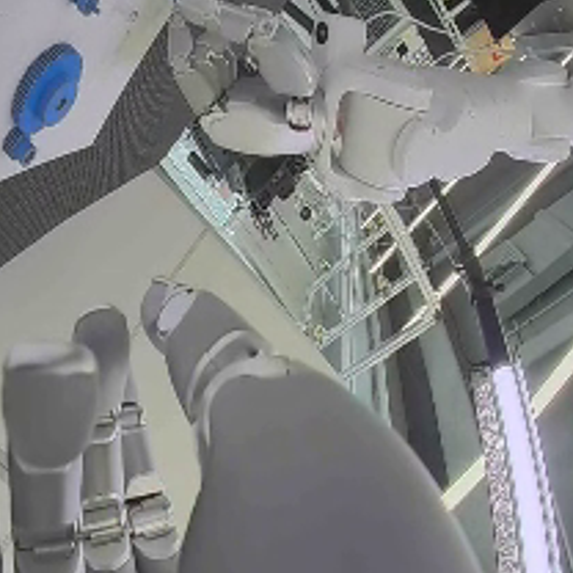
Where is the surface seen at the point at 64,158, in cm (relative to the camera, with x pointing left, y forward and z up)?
(23.2, 36.2, 12.7)

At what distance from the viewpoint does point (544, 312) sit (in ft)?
8.04

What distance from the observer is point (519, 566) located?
18.50 inches

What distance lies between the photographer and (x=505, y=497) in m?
0.54

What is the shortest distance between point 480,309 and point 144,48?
26.31 inches

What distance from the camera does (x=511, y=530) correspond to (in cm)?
50.6

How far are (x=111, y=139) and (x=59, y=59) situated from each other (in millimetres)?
251

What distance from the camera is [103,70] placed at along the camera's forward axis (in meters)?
0.30

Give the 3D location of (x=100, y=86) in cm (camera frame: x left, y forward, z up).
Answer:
(16.5, 31.8, 16.3)

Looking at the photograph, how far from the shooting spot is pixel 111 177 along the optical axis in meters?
0.57

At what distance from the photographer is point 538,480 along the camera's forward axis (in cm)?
52.3

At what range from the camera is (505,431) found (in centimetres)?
59.4

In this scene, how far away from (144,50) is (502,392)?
689 mm

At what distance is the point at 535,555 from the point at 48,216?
830 mm

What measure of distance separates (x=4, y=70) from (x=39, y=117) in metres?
0.05

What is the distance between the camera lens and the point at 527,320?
2.52 m

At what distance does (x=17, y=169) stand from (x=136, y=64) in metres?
0.15

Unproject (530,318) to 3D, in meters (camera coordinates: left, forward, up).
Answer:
(-1.811, 2.514, -0.072)
